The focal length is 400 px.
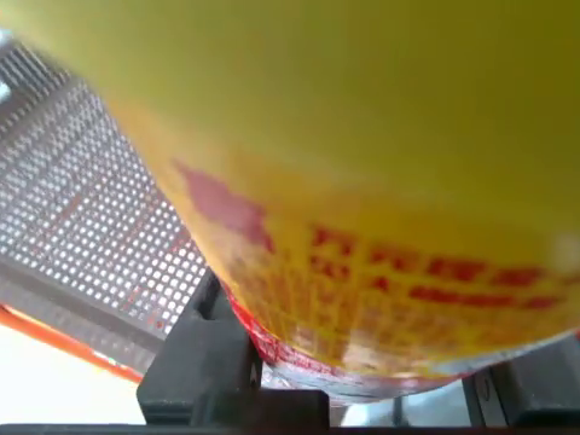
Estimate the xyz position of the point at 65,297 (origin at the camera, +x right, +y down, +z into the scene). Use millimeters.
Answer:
(-221, 80, 413)

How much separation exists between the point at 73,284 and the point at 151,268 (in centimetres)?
7.8

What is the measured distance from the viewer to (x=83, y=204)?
468 millimetres

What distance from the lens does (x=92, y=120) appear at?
51.5 cm

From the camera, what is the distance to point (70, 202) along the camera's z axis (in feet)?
1.539

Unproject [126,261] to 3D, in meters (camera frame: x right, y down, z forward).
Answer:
(-0.173, 0.047, 0.440)

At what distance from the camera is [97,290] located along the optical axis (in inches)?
16.78

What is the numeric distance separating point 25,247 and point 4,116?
0.562 ft

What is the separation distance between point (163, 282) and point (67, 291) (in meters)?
0.093

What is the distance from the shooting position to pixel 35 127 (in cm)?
50.8

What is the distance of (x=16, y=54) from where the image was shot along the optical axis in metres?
0.497

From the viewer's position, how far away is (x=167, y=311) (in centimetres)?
41.7

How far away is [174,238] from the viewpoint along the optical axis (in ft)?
1.476

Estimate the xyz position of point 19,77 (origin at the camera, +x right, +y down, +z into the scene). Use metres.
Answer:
(-0.322, -0.167, 0.504)

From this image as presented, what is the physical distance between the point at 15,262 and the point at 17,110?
19.8cm

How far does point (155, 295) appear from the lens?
0.424 meters

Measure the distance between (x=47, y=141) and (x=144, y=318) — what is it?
253 mm

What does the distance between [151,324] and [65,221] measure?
0.512ft
